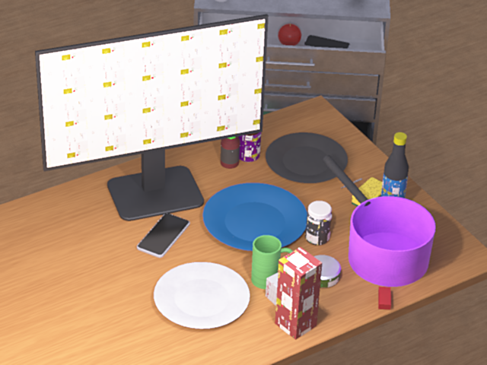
Question: Give the depth of the block seen at (x=384, y=298) relative to the camera.
Answer: I'd estimate 3.37m.

Question: Compare the depth of the bottle seen at (x=230, y=152) and the box seen at (x=297, y=293); which is closer to the camera?
Answer: It looks like the box is nearer.

Question: the depth at the spot at (x=384, y=302)?
Answer: The depth is 3.36m.

